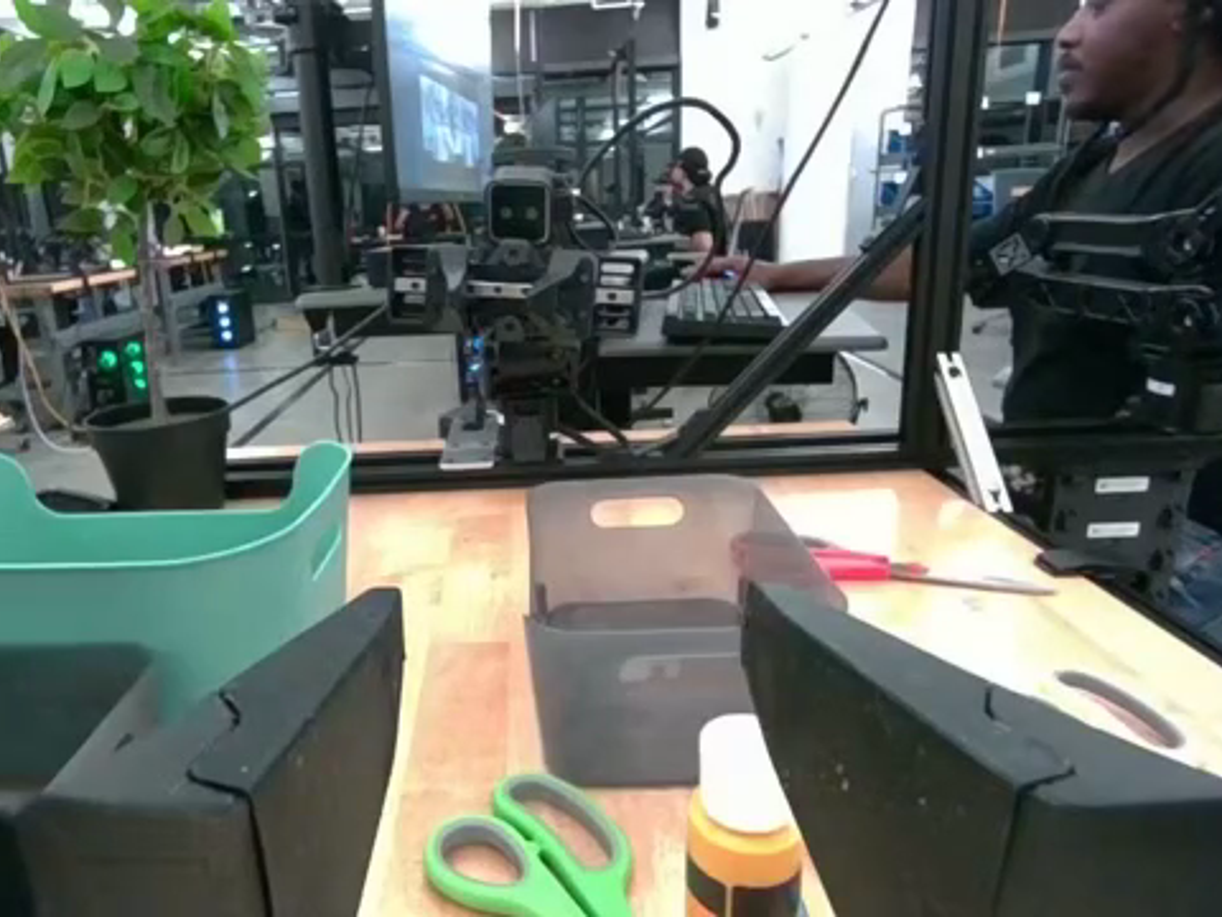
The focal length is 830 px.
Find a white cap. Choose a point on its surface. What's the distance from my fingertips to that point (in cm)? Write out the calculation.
Where the fingertips would meet: at (567, 611), depth ~ 11.0 cm
White cap: at (742, 790), depth ~ 23.5 cm
Ahead = object depth - fingertip depth = 23.5 - 11.0 = 12.5 cm
Right of the fingertips ~ 6.2 cm
Down from the fingertips ~ 7.4 cm
Total distance = sqrt(ahead**2 + right**2 + down**2) = sqrt(12.5**2 + 6.2**2 + 7.4**2) = 15.8 cm
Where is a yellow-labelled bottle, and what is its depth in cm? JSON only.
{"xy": [747, 857], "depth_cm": 23.0}
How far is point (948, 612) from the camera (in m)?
0.496
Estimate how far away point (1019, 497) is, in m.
0.754
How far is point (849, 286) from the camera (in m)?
0.702
